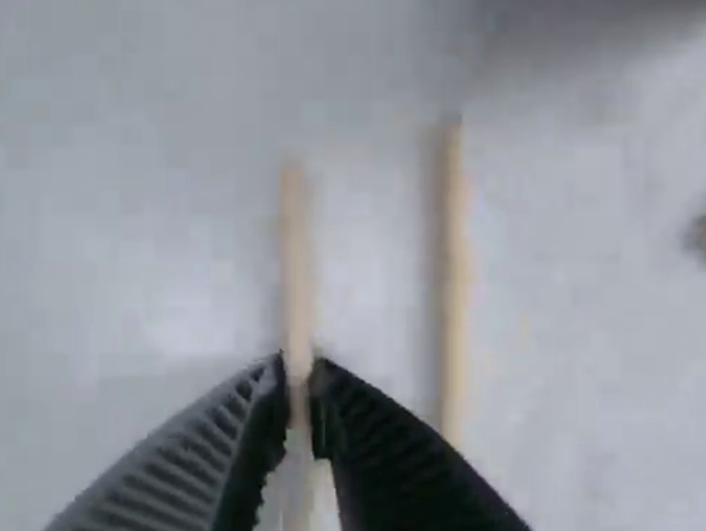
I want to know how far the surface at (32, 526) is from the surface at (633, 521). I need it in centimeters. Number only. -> 13.2
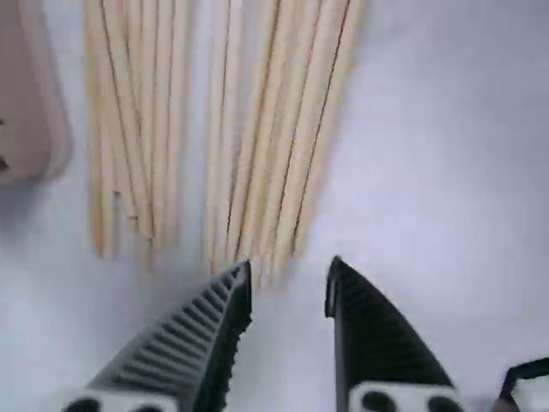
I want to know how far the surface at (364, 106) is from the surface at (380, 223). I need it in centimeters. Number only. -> 4.9
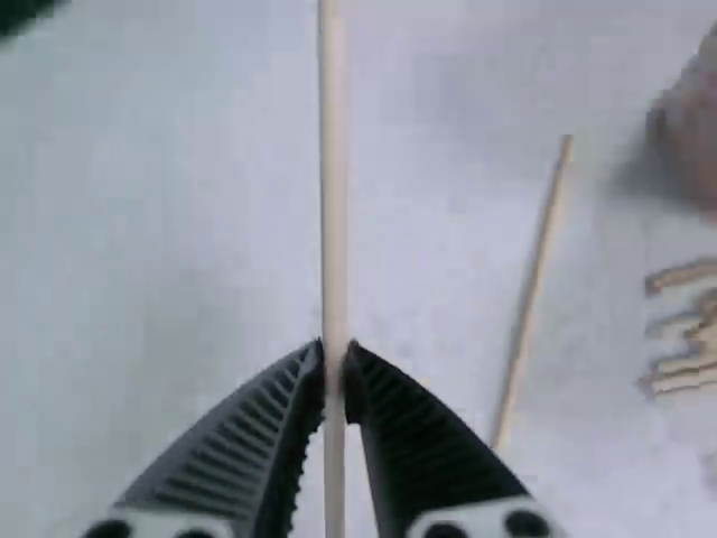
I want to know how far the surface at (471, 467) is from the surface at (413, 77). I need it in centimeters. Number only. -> 24.1
